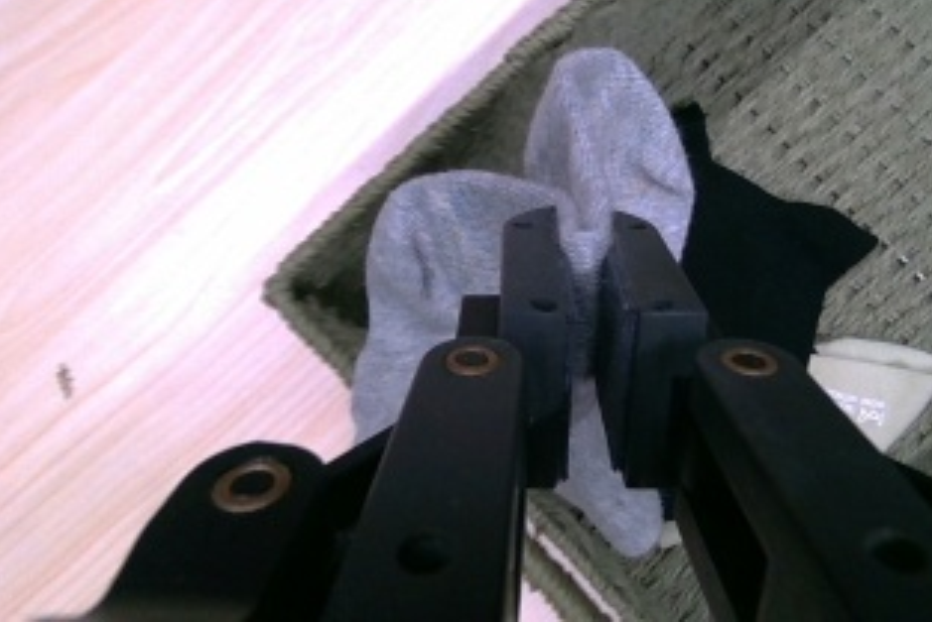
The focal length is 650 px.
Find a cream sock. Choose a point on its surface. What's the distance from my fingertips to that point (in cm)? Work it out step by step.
Where the fingertips would meet: at (587, 276), depth ~ 11.2 cm
Cream sock: at (873, 385), depth ~ 27.1 cm
Forward = object depth - fingertip depth = 27.1 - 11.2 = 15.9 cm
Right of the fingertips ~ 13.5 cm
Down from the fingertips ~ 4.9 cm
Distance = sqrt(forward**2 + right**2 + down**2) = sqrt(15.9**2 + 13.5**2 + 4.9**2) = 21.4 cm
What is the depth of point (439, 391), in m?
0.07
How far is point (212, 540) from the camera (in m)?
0.05
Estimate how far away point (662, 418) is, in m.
0.09
